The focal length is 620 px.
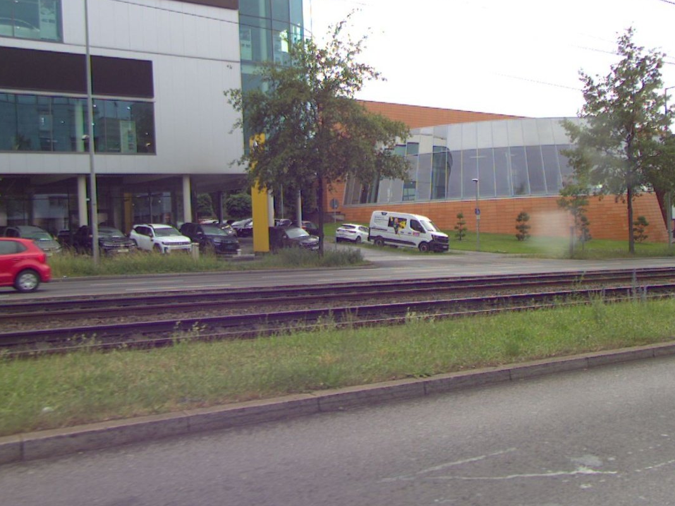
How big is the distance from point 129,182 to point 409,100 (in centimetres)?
3732

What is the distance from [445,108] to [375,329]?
7498 cm

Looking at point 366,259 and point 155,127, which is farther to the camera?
point 155,127

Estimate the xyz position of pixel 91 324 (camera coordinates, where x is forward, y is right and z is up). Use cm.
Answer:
(889, -357, -99)

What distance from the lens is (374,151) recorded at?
29554 millimetres

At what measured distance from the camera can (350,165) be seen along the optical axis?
91.3ft

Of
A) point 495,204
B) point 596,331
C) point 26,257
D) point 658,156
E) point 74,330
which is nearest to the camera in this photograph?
point 596,331

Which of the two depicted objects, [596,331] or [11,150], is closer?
[596,331]

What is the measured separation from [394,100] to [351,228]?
3320 centimetres

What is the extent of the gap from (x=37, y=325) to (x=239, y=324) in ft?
9.68

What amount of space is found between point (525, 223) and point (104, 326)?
173 feet

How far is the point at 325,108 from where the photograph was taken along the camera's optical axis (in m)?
26.1

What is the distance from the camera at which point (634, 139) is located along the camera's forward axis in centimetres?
4167

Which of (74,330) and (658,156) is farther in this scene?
(658,156)

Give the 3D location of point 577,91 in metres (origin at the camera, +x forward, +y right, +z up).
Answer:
(41.93, 15.96, 10.37)

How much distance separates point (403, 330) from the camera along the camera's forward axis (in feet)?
25.4

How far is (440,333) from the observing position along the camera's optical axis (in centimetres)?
766

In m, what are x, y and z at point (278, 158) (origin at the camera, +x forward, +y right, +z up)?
(26.25, -2.55, 3.87)

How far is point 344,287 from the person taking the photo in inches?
603

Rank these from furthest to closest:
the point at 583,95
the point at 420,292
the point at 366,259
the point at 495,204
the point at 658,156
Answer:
the point at 495,204 → the point at 583,95 → the point at 658,156 → the point at 366,259 → the point at 420,292

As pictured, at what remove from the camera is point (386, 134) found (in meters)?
29.0

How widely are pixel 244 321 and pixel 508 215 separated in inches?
2006

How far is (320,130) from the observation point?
27261 millimetres
